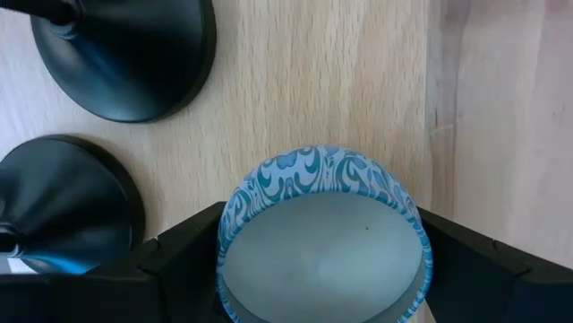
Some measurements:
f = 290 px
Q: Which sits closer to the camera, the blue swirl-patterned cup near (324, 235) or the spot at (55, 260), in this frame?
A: the blue swirl-patterned cup near (324, 235)
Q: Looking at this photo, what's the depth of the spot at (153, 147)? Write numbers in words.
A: four inches
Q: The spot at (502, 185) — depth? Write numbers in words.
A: six inches
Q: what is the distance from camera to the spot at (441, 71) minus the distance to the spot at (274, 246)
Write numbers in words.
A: two inches
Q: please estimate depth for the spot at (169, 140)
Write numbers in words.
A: four inches
